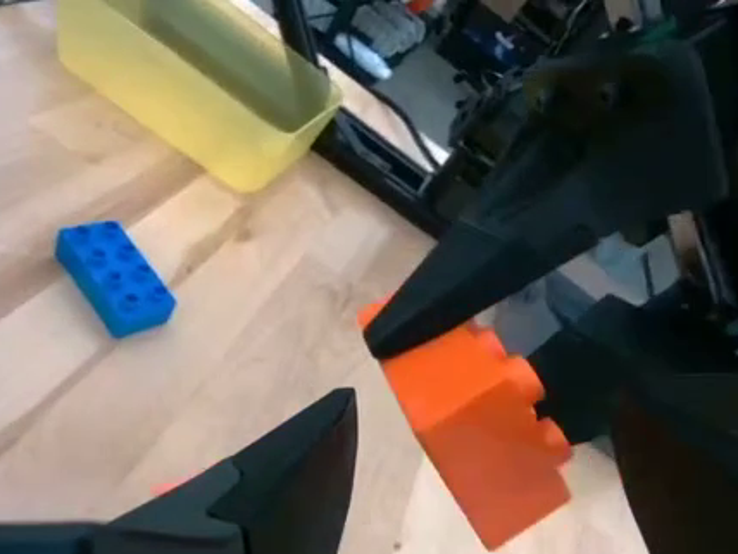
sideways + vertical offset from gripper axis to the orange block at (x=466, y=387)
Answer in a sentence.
You'd go 0.3cm left and 0.9cm up.
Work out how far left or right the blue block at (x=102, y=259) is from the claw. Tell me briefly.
Just about 18.2cm left.
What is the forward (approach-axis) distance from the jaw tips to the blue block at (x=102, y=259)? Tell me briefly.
About 18.7cm along the axis.
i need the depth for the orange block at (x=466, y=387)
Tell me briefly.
Somewhere near 9.9cm.
